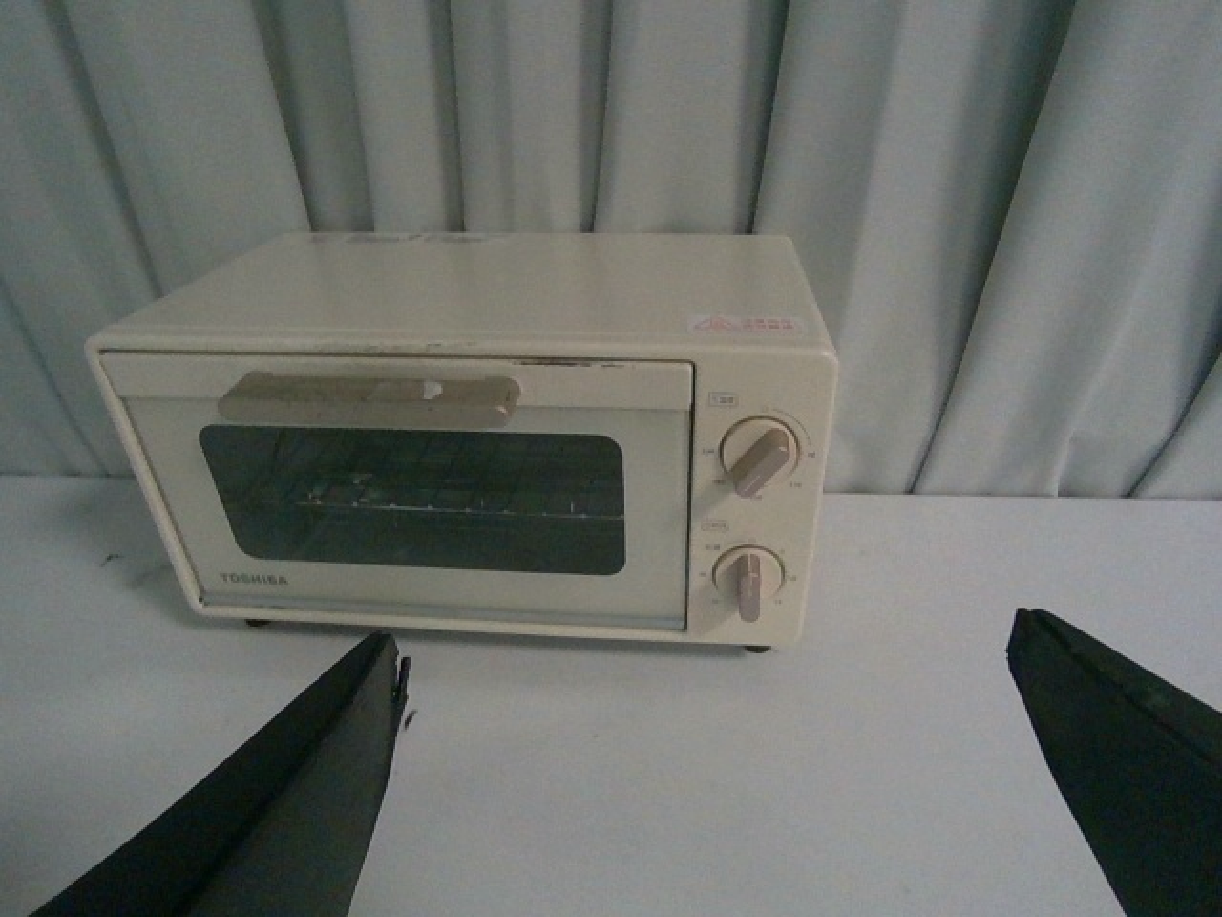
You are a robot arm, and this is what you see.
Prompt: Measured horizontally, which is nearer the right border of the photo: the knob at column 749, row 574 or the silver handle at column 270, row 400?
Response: the knob

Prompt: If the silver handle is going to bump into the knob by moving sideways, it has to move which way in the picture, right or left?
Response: right

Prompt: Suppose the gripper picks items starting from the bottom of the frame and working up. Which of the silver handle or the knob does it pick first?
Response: the knob

